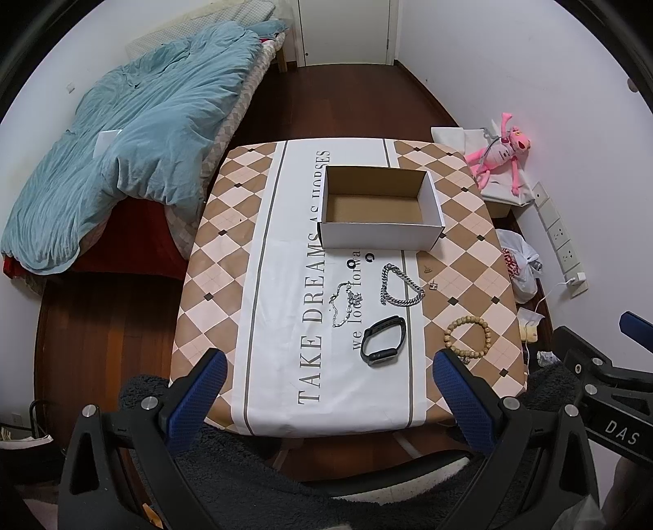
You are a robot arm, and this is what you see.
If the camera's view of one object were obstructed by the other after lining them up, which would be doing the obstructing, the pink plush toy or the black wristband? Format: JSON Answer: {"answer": "the black wristband"}
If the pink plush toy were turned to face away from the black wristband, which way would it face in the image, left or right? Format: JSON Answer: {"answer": "right"}
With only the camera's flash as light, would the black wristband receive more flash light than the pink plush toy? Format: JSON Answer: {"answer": "yes"}
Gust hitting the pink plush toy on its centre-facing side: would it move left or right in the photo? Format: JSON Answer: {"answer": "right"}
